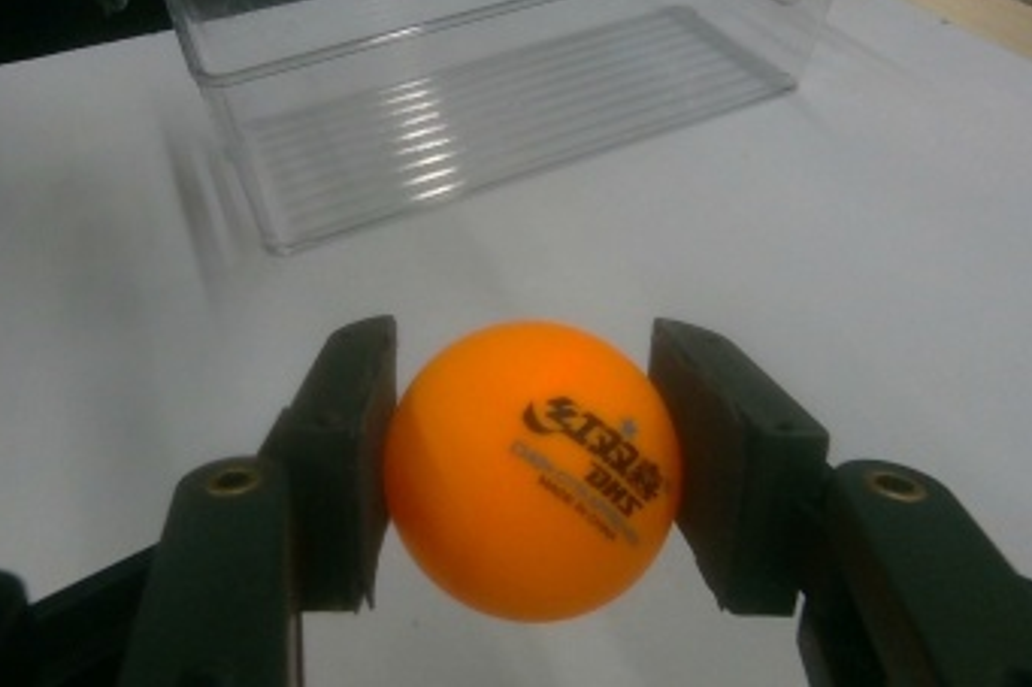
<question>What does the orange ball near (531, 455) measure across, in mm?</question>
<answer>33 millimetres</answer>
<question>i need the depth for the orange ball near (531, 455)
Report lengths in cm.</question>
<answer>6.6 centimetres</answer>
